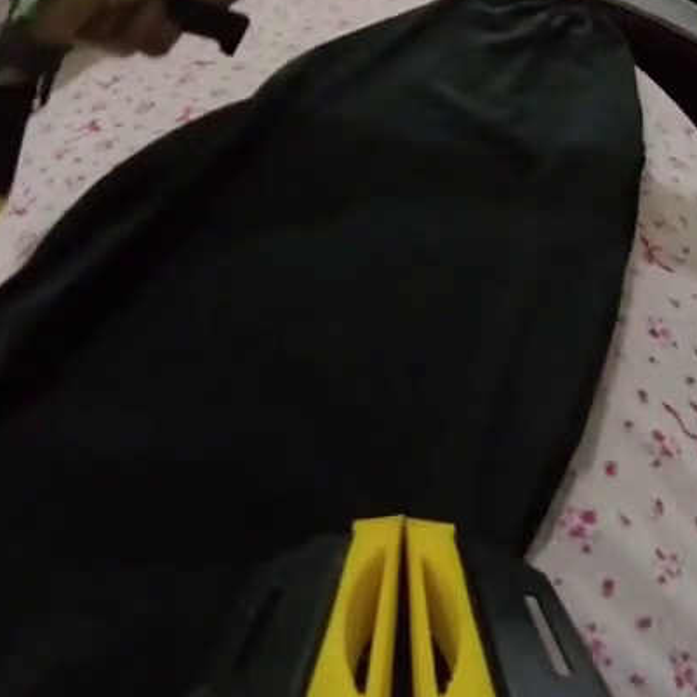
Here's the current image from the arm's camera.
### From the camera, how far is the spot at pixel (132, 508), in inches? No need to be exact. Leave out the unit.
8

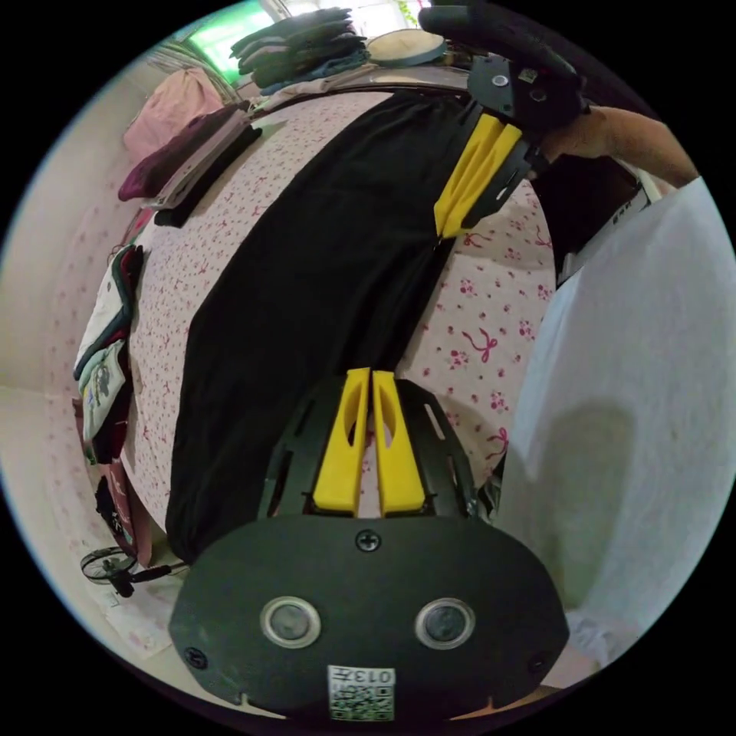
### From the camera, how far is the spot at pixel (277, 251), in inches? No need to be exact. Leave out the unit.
10

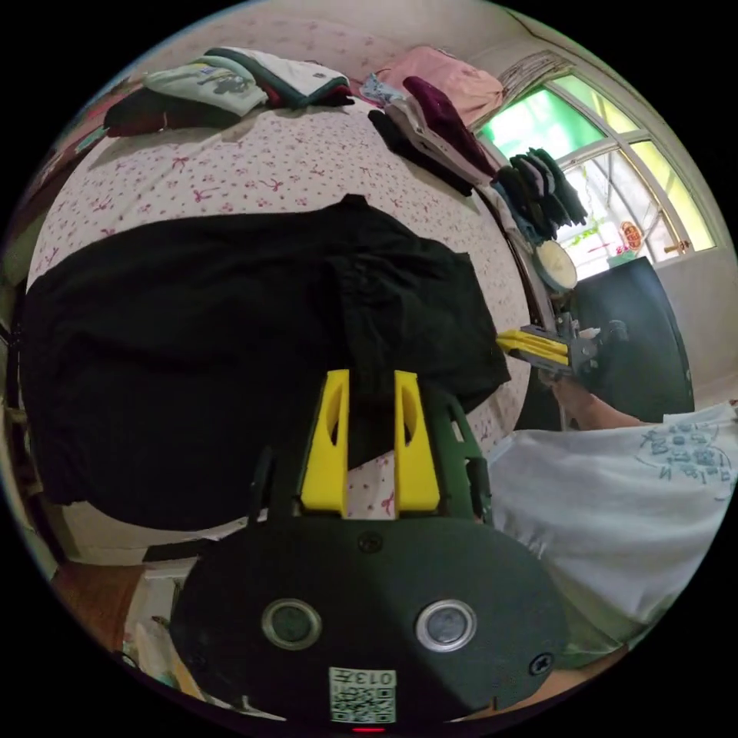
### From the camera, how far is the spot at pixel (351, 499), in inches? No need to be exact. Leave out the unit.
9

